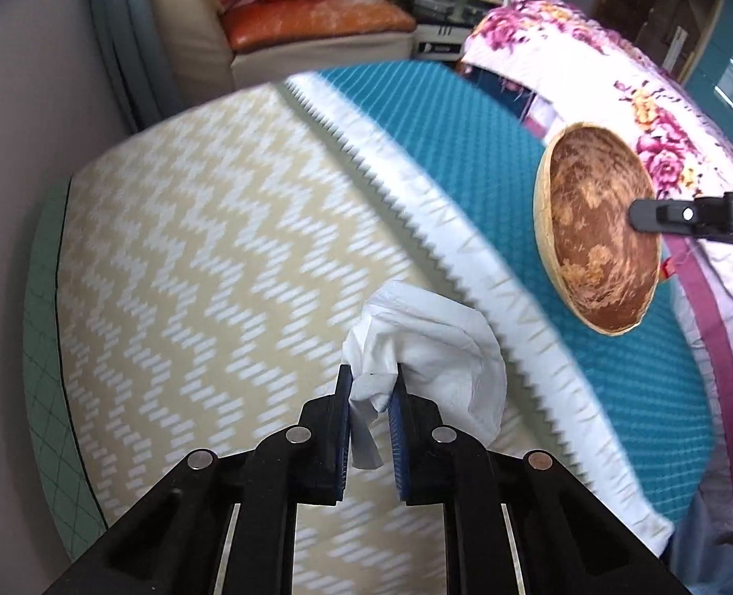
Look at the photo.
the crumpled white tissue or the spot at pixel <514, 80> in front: the crumpled white tissue
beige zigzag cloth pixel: <196, 271>
